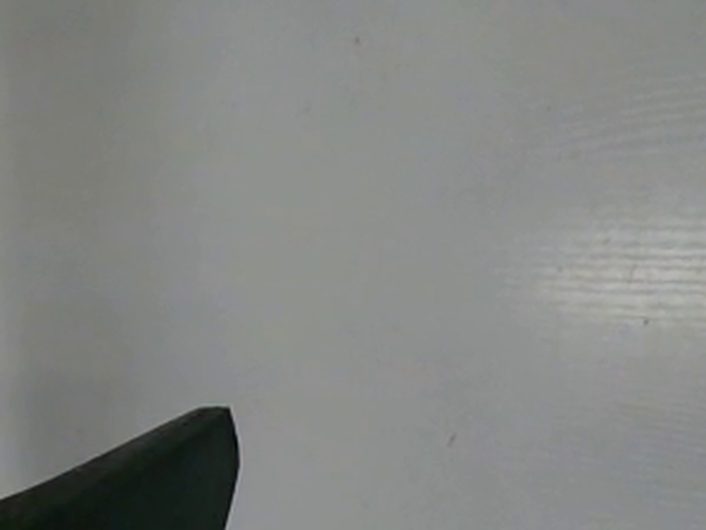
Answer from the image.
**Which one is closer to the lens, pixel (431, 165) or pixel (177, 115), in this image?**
pixel (431, 165)

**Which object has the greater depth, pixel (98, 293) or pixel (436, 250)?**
pixel (98, 293)

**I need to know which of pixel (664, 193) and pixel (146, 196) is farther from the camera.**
pixel (146, 196)

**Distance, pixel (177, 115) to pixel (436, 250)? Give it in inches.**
7.6

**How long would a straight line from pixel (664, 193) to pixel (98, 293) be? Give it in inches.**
14.0

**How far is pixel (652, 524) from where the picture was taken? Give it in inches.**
12.1

